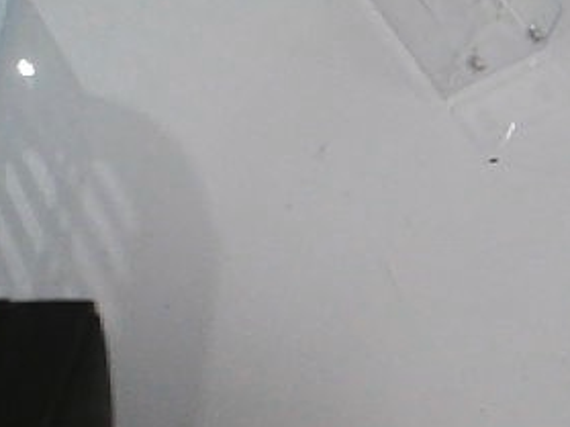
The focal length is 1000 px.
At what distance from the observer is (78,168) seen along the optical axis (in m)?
0.399

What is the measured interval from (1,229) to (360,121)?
0.481ft

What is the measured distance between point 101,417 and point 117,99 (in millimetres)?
312

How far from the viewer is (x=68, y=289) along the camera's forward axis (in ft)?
1.245

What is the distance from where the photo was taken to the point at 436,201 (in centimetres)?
40.0

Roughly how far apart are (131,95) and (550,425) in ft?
0.675

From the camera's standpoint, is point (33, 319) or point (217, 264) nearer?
point (33, 319)

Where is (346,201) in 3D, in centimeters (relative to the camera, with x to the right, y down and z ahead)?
(2.4, -0.5, 39.8)

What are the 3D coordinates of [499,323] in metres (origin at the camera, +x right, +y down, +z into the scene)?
(0.080, 0.041, 0.380)

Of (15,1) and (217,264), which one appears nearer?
(217,264)

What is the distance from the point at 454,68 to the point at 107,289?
0.560ft

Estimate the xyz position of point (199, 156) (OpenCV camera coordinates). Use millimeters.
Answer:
(-34, -23, 404)

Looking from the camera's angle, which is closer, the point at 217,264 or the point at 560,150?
the point at 217,264

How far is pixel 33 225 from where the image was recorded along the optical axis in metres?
0.388

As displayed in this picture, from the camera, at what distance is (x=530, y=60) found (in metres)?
0.429

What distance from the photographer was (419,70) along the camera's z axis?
16.73 inches

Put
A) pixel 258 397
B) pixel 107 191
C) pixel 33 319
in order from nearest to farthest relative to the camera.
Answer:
pixel 33 319
pixel 258 397
pixel 107 191

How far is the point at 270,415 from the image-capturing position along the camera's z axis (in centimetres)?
36.4

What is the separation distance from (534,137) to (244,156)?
0.121 m

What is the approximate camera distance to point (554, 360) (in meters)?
0.375

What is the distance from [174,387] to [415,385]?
8.6cm

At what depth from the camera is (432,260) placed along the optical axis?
389 mm

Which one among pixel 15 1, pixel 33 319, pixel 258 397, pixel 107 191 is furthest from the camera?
pixel 15 1
